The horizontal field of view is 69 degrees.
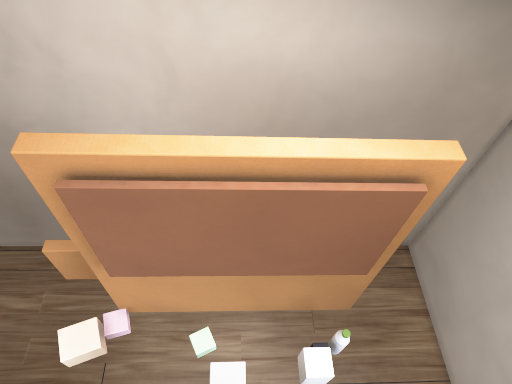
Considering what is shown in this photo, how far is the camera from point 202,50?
4.390 feet

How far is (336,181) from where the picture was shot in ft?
2.765

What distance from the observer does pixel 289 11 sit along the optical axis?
1233mm

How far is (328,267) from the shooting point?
111.9 centimetres

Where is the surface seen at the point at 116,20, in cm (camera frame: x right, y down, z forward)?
(-46.8, -57.5, 123.8)

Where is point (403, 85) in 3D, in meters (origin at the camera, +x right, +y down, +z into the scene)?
(0.597, -0.431, 1.495)

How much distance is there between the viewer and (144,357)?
2.088m

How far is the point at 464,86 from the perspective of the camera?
1510mm

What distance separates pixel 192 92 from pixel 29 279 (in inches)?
67.46

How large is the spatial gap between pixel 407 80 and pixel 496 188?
2.451 feet

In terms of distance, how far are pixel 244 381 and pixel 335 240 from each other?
69.6 centimetres

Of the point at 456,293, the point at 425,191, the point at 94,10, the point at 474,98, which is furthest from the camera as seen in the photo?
the point at 456,293

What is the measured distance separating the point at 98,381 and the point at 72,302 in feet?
1.653

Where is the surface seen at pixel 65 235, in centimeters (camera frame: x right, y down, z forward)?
(-121.3, 27.7, 235.1)

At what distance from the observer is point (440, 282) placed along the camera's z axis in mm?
2221

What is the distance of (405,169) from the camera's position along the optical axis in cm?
81.6

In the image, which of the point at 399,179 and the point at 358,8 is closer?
the point at 399,179

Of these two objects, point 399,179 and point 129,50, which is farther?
point 129,50

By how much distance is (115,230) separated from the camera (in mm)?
903

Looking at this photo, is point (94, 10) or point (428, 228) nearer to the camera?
point (94, 10)

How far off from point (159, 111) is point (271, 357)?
149.9cm

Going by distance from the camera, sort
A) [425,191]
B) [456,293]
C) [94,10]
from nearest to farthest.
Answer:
[425,191]
[94,10]
[456,293]

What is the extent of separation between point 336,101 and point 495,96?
67.3 cm
